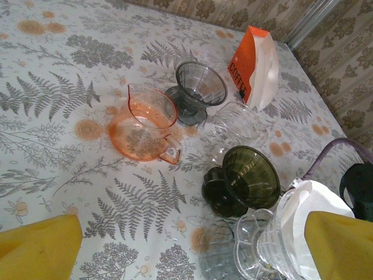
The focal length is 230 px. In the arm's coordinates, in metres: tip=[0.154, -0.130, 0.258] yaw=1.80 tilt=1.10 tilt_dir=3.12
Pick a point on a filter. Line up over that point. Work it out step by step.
Filter: pixel (311, 201)
Going straight down, the gripper lands at: (106, 269)
Offset right in the image ≈ 0.159 m
Offset up in the image ≈ 0.048 m
Image right, in the arm's axes = (cos(yaw), sin(yaw)) = (cos(1.80), sin(1.80)) = (-0.227, 0.974)
Image up, in the arm's axes = (-sin(yaw), cos(yaw)) = (-0.974, -0.227)
Move = offset right · image right + offset up · image up = 0.159 · (-0.227, 0.974) + 0.048 · (-0.974, -0.227) = (-0.083, 0.144) m
New position = tip + move = (0.154, -0.130) + (-0.083, 0.144) = (0.071, 0.014) m
Length of the move = √((-0.083)² + 0.144²) = 0.166 m
Already lined up (within 0.02 m)? 0.166 ≥ 0.02, so no
